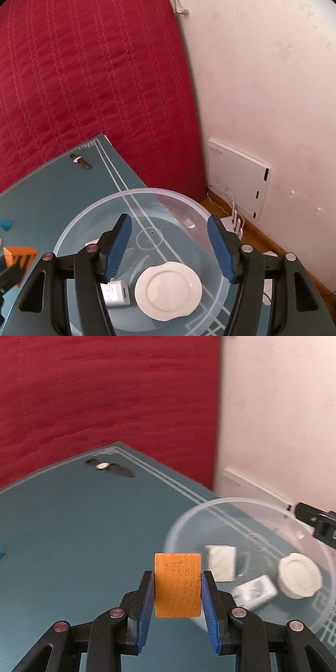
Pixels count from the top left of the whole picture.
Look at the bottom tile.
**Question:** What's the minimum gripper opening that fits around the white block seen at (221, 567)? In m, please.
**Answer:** 0.034 m

